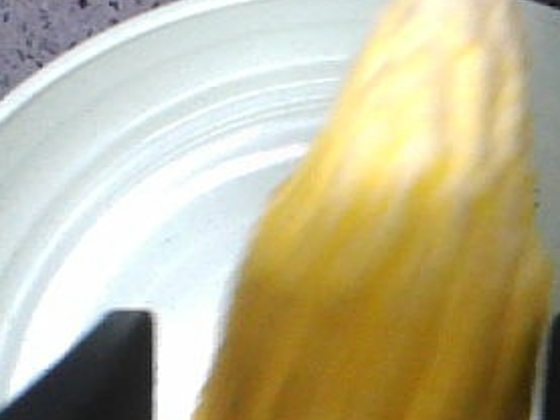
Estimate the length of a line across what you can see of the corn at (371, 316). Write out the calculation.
Actual size ≈ 3.8 cm
Edges: (240, 280), (534, 361)
Apparent size = √((534 − 240)² + (361 − 280)²) = 305 px
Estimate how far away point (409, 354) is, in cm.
11.3
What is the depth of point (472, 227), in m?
0.113
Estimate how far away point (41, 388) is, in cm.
9.6
